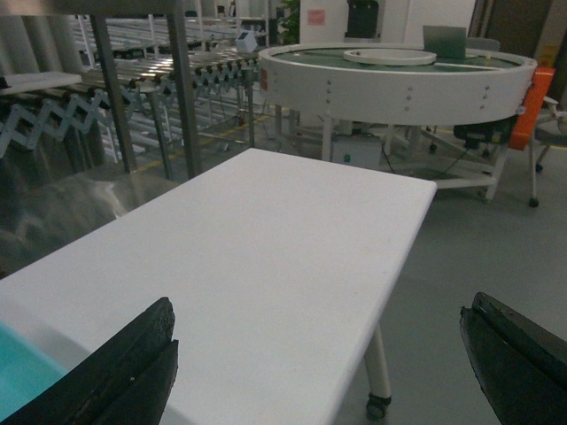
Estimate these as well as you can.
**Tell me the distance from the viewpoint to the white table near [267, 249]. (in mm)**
564 mm

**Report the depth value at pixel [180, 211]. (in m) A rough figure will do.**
0.67 m

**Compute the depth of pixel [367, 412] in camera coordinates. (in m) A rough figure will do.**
1.10 m

